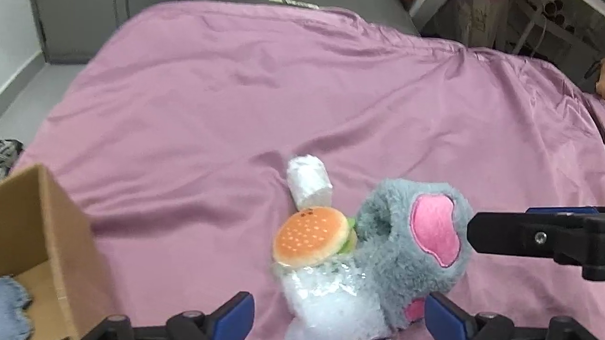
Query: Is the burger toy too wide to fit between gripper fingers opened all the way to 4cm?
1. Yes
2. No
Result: 1.
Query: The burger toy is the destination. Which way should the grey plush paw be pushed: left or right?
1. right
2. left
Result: 2.
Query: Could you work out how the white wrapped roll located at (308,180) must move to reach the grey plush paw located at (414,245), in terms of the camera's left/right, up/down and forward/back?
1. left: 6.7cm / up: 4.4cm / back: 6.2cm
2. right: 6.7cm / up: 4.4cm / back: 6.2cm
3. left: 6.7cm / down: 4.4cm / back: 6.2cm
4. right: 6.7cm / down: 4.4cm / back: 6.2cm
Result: 4.
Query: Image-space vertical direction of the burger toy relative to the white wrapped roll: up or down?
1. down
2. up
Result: 1.
